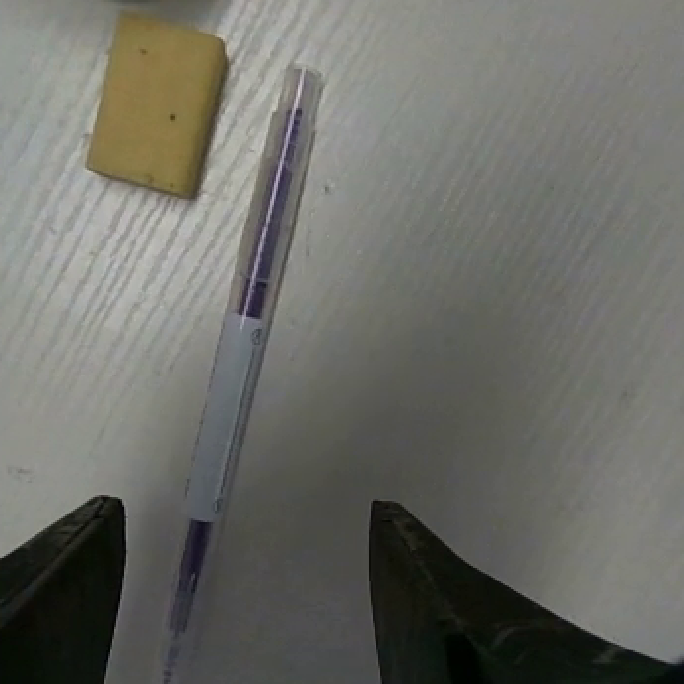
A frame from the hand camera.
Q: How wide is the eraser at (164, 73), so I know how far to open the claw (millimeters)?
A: I'd estimate 23 millimeters.
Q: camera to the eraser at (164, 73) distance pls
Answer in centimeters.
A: About 15.8 centimeters from the camera.
